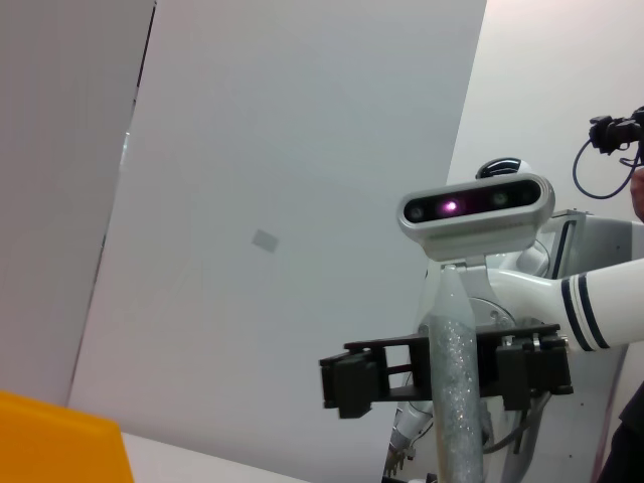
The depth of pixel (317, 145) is 29.8 inches.
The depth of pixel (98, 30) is 26.0 inches.
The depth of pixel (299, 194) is 29.8 inches.
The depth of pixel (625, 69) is 89.6 inches.
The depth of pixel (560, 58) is 90.0 inches.
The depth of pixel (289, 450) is 29.9 inches.
